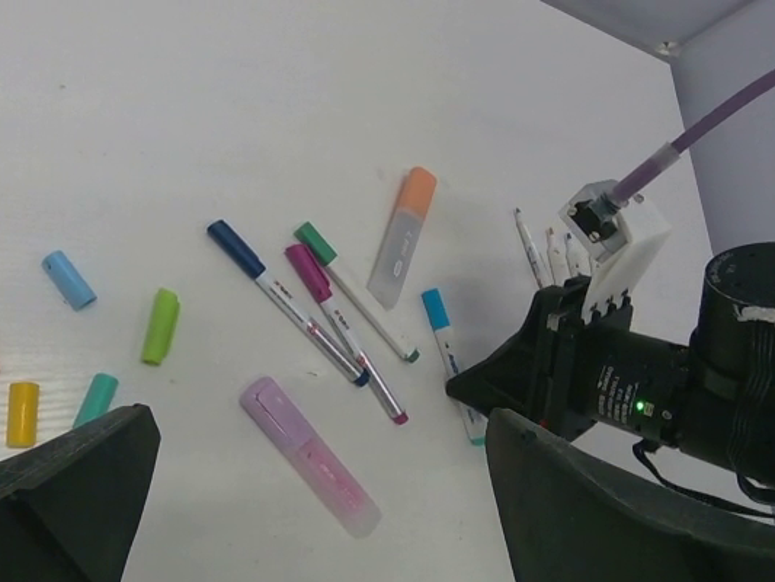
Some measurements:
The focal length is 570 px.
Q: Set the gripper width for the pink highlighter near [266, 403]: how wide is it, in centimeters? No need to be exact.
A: Somewhere near 2 cm.
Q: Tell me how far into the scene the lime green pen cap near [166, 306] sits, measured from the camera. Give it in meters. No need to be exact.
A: Somewhere near 0.32 m.
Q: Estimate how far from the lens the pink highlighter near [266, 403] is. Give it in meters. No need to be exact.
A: That's 0.33 m.
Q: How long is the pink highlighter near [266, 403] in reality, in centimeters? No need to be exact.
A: Looks like 12 cm.
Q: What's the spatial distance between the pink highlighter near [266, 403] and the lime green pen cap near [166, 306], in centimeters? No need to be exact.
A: Just about 8 cm.
